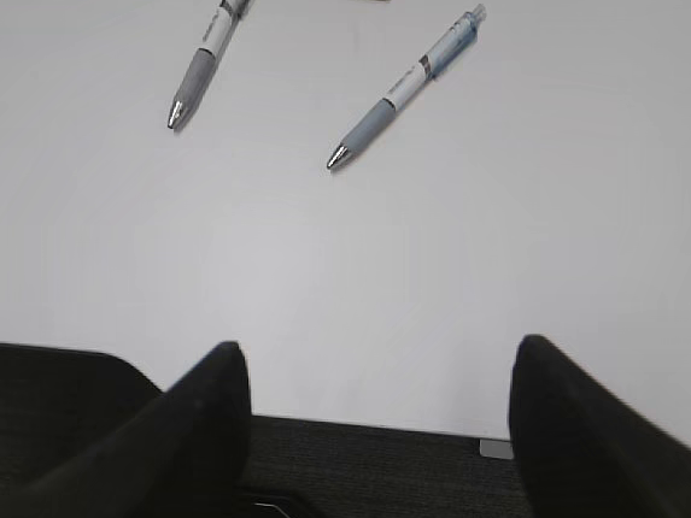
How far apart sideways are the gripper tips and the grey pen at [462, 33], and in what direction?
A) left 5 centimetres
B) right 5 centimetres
B
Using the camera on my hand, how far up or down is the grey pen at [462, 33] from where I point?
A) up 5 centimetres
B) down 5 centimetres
A
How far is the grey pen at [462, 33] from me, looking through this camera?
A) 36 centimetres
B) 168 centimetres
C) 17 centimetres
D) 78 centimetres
A
